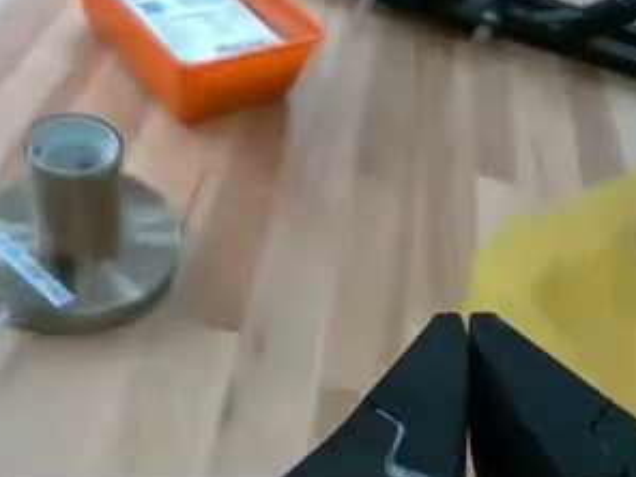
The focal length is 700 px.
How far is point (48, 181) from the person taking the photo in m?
0.32

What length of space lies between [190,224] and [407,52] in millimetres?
272

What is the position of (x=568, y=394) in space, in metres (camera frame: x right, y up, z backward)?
(0.027, -0.017, -0.074)

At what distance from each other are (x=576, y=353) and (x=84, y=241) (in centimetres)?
27.8

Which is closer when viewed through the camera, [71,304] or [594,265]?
[71,304]

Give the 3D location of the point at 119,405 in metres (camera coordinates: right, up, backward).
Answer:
(-0.089, -0.076, -0.333)

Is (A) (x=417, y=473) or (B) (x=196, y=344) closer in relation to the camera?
(A) (x=417, y=473)

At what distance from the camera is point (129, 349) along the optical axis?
354 mm

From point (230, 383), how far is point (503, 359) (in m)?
0.28

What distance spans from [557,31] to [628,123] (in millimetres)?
113

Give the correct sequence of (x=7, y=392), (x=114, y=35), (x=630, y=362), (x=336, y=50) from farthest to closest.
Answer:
1. (x=336, y=50)
2. (x=114, y=35)
3. (x=630, y=362)
4. (x=7, y=392)

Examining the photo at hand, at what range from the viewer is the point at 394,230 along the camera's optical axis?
0.44m

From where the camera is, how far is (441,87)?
1.847 feet

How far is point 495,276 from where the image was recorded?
1.144 ft

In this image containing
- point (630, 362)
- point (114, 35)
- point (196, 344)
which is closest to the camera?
point (196, 344)

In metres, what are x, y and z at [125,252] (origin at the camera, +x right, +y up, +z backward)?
(-0.095, -0.007, -0.369)

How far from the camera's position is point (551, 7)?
65.3cm

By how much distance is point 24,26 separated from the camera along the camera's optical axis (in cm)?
50.3

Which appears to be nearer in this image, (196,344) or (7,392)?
(7,392)

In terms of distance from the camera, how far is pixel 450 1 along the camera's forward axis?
0.62 metres

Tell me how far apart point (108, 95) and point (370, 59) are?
0.686ft

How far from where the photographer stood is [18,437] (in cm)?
31.6

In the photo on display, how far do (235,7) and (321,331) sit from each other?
0.26 m
